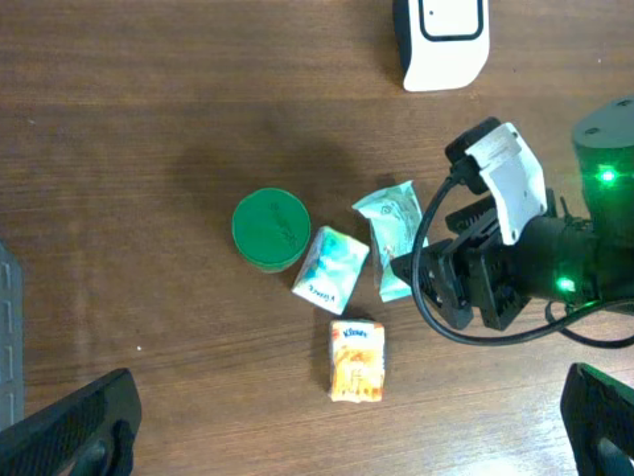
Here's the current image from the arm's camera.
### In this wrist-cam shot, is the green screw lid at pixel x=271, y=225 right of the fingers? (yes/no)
no

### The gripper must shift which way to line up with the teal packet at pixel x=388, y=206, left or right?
right

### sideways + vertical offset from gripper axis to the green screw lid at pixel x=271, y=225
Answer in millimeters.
70 millimeters to the left, 77 millimeters down

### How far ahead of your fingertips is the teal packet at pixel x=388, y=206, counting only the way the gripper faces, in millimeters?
321 millimeters

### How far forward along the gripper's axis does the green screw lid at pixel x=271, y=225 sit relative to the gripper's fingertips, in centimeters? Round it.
26 centimeters

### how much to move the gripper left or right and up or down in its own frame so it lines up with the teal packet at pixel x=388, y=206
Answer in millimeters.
33 millimeters to the right, 85 millimeters down

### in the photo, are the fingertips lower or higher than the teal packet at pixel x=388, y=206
lower

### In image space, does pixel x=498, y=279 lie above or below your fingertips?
above

